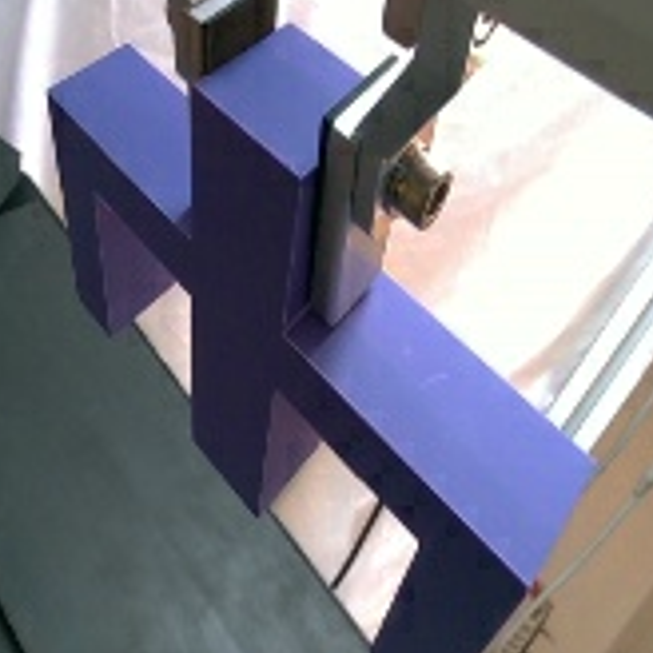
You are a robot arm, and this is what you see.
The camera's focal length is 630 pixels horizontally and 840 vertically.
the spot at x=539, y=348-the spot at x=201, y=260 closer to camera	the spot at x=201, y=260
the spot at x=280, y=344 → the spot at x=539, y=348 length	50.1 cm
the spot at x=531, y=372 z distance from camera	59.8 cm
the spot at x=459, y=21 observed depth	9.9 cm
the spot at x=404, y=503 z-depth	13.5 cm
distance camera to the spot at x=29, y=65	67.3 cm
the spot at x=280, y=344 camera distance	14.1 cm
